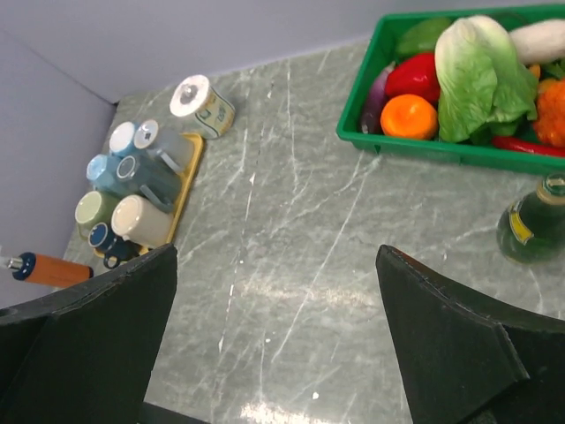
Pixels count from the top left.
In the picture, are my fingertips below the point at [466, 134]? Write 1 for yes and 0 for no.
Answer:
1
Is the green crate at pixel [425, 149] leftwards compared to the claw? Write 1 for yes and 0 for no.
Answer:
0
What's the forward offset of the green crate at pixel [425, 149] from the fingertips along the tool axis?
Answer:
~0.295 meters
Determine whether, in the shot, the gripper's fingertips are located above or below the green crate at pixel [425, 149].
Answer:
below
